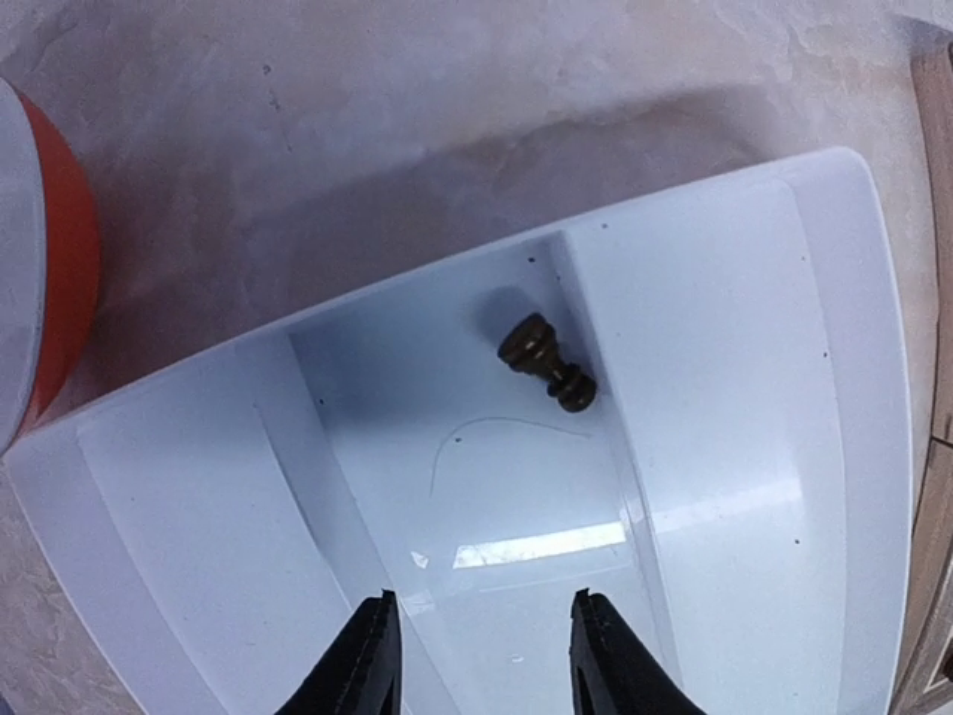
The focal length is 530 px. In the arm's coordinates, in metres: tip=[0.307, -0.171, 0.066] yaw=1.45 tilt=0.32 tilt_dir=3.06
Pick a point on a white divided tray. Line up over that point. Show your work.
White divided tray: pixel (352, 450)
Going straight down, the gripper lands at: (485, 501)
Gap right in the image ≈ -0.039 m
Gap up in the image ≈ 0.016 m
Image right, in the arm's axes = (cos(yaw), sin(yaw)) = (cos(1.45), sin(1.45)) = (0.121, 0.993)
Image up, in the arm's axes = (-sin(yaw), cos(yaw)) = (-0.993, 0.121)
Move = gap right × image right + gap up × image up = -0.039 × (0.121, 0.993) + 0.016 × (-0.993, 0.121) = (-0.021, -0.037) m
Target = tip + move = (0.307, -0.171) + (-0.021, -0.037) = (0.286, -0.208) m
Distance to move = √((-0.021)² + (-0.037)²) = 0.043 m
Lined up before the move (within 0.02 m)? 0.043 ≥ 0.02, so no
